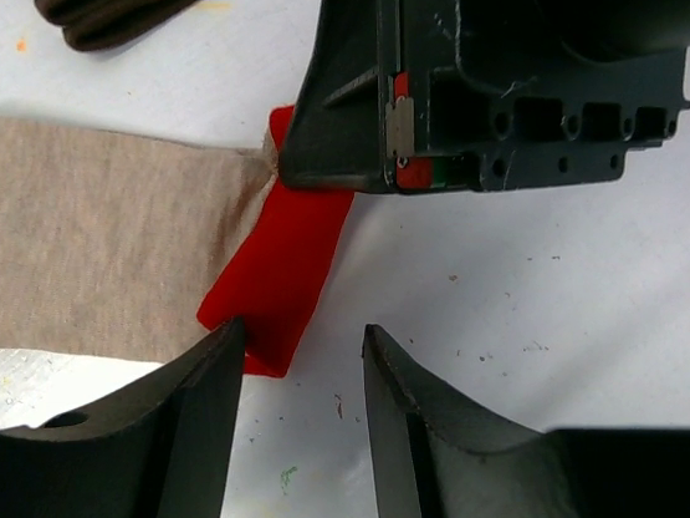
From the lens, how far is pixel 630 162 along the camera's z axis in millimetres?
193

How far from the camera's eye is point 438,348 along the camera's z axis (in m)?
0.182

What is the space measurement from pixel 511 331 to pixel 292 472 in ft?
0.317

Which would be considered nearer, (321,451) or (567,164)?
(567,164)

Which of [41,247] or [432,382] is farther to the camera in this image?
[41,247]

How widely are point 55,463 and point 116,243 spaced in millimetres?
142

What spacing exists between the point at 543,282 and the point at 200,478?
0.468 feet

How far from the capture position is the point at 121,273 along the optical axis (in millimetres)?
172

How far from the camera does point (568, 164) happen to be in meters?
0.099

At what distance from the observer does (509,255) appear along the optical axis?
0.186m

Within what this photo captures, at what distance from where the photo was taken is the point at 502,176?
0.088 meters

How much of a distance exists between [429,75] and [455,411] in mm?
55

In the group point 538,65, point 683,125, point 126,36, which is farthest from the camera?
point 683,125

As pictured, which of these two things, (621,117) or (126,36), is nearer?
(621,117)

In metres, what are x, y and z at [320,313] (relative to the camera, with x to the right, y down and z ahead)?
(-0.009, 0.020, 0.179)

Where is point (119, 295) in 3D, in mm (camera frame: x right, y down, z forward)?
(-82, 13, 172)

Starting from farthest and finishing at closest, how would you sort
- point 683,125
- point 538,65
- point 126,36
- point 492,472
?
point 683,125
point 126,36
point 538,65
point 492,472

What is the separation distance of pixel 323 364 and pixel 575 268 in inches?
4.02

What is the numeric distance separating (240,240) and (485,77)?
0.120 meters

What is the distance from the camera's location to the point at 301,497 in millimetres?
174

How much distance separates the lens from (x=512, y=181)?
0.090 m

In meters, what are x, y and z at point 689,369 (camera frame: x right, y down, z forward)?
(0.132, 0.042, 0.189)

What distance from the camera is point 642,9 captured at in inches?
2.89
